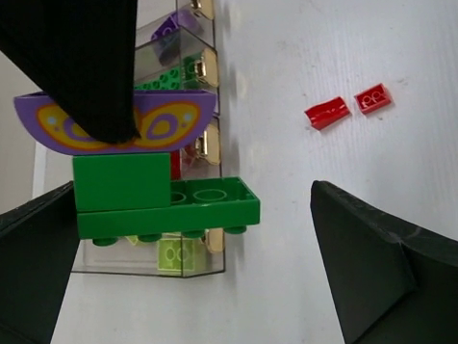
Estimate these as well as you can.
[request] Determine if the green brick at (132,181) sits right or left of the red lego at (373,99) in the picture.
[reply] Left
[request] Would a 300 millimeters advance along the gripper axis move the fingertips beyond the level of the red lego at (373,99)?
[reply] Yes
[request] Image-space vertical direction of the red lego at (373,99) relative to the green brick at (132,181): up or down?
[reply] Up
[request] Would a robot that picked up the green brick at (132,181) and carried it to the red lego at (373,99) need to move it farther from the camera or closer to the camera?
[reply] Farther
